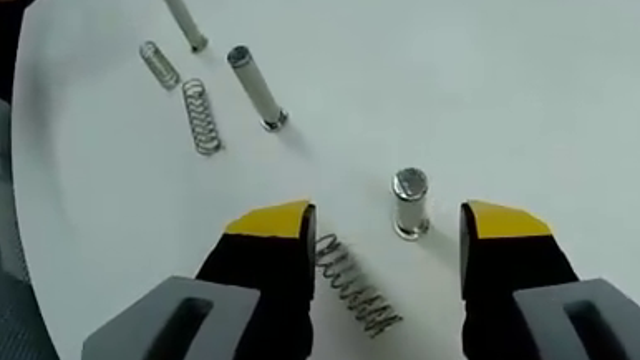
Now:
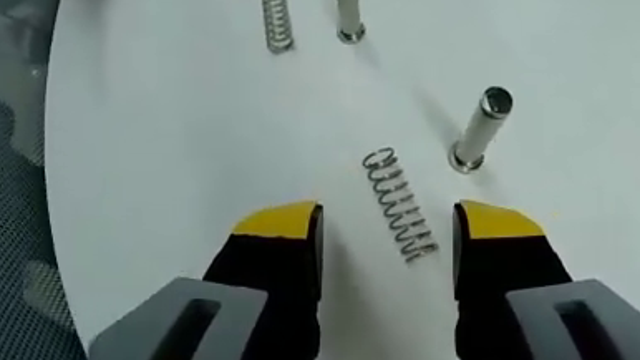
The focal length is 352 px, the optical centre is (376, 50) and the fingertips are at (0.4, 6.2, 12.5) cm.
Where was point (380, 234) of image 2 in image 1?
[339, 315]
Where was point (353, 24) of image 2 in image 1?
[272, 113]
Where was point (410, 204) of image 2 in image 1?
[362, 284]
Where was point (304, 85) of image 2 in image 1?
[239, 183]
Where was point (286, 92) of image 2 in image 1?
[223, 192]
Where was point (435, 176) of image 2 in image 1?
[384, 248]
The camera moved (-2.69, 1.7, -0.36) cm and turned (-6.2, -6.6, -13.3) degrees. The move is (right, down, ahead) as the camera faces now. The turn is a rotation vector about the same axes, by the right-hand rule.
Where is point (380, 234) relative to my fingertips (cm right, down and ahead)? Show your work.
Match in image 1: (339, 315)
Lens distortion: too large to triangulate
Estimated depth: about 13.8 cm
Right of the camera: about 0.2 cm
Down from the camera: about 8.0 cm
Offset = (right, down, depth) - fingertips = (0.2, 8.0, 13.8) - (0.4, 6.2, 12.5) = (-0.2, 1.8, 1.3) cm
Is that point where the fingertips would close? no
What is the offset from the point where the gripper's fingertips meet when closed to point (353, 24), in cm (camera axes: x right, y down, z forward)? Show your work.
Match in image 1: (272, 113)
Lens distortion: too large to triangulate
Estimated depth: about 19.6 cm
Right of the camera = (x - centre x) * depth / focal length = (353 - 376) * 19.6 / 352 = -1.3 cm
Down from the camera = (y - centre y) * depth / focal length = (24 - 50) * 19.6 / 352 = -1.4 cm
Offset = (right, down, depth) - fingertips = (-1.3, -1.4, 19.6) - (0.4, 6.2, 12.5) = (-1.7, -7.6, 7.1) cm
Is that point where the fingertips would close? no
